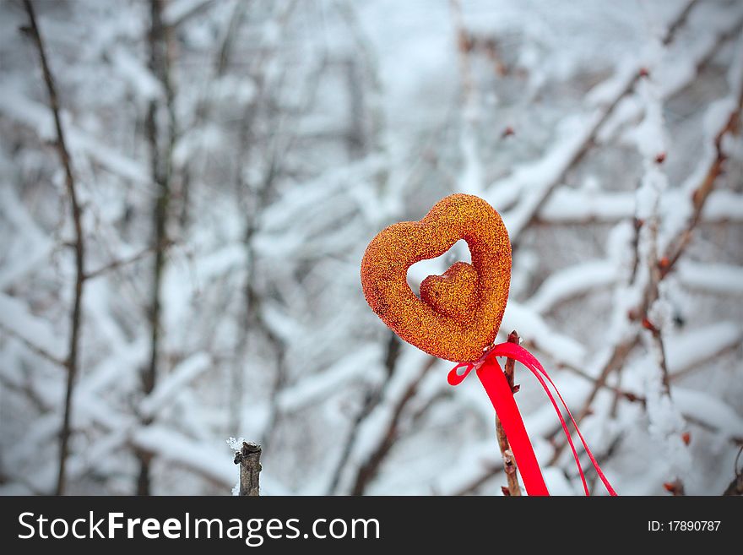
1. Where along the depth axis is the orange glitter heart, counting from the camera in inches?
11.6 inches.
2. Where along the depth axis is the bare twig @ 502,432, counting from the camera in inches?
12.1 inches.
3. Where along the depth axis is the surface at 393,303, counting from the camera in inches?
11.2 inches.
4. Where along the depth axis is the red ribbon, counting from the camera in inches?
11.7 inches.
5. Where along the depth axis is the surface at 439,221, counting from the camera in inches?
11.5 inches.
